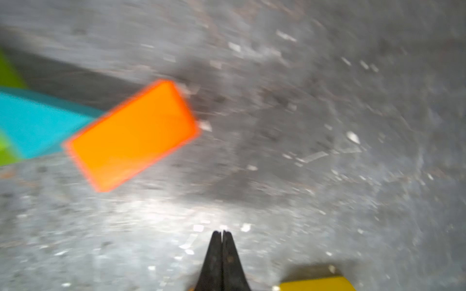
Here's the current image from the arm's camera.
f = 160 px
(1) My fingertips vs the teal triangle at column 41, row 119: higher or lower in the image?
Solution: lower
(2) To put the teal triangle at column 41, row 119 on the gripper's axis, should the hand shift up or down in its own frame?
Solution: up
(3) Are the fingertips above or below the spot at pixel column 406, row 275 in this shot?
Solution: above
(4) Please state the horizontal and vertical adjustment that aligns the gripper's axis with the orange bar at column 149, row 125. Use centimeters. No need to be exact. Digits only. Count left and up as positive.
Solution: (4, 6)
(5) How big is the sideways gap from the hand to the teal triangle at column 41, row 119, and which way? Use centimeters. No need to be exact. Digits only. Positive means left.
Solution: 9
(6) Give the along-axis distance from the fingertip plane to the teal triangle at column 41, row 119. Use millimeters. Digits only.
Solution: 10
